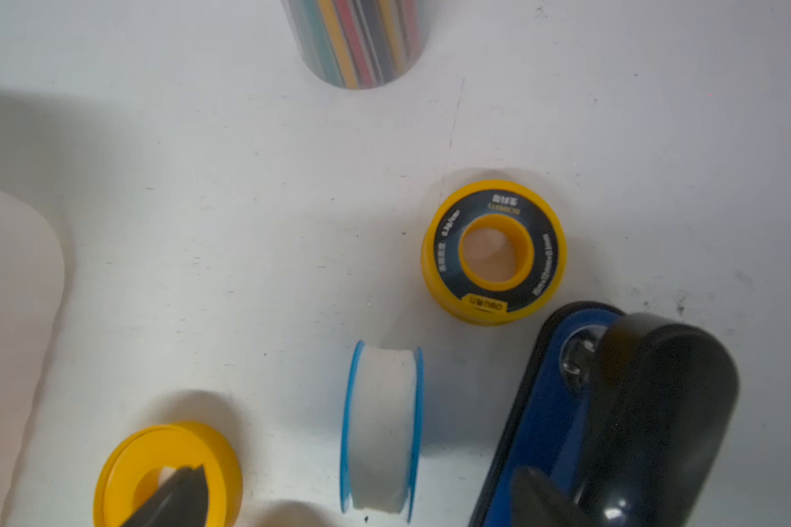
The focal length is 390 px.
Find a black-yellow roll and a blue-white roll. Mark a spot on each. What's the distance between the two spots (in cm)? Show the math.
Black-yellow roll: at (493, 251), depth ≈ 16.8 cm
Blue-white roll: at (382, 428), depth ≈ 11.7 cm
Offset in the image plane ≈ 7.4 cm
Depth offset = 16.8 − 11.7 = 5.1 cm
Distance = √(offset in the image plane² + depth offset²) = √(7.4² + 5.1²) = 9.0 cm
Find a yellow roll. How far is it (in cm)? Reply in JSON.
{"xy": [129, 481], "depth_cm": 15.7}
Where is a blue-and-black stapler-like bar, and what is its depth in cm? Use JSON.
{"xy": [499, 524], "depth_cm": 14.6}
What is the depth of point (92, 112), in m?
0.21
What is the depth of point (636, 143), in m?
0.17
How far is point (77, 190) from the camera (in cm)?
20.2
